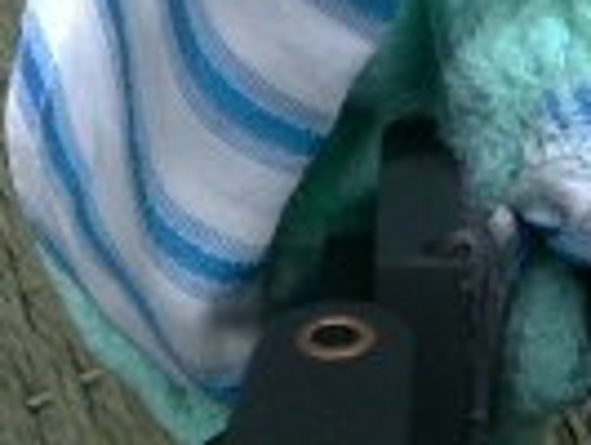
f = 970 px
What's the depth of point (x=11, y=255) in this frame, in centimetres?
about 22.4 centimetres

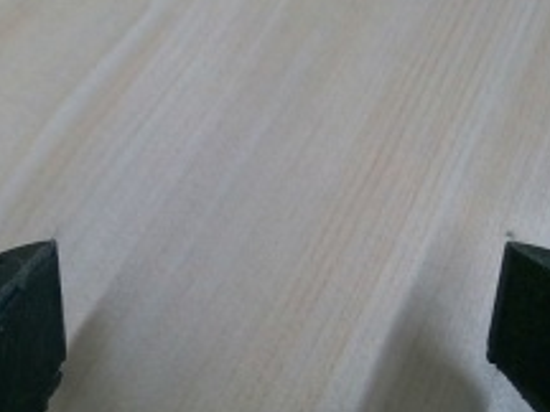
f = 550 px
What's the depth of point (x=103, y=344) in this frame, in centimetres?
about 10.4 centimetres

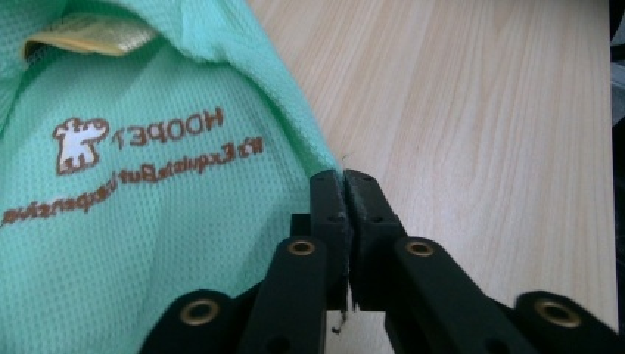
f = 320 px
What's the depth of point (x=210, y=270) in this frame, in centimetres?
about 9.4 centimetres

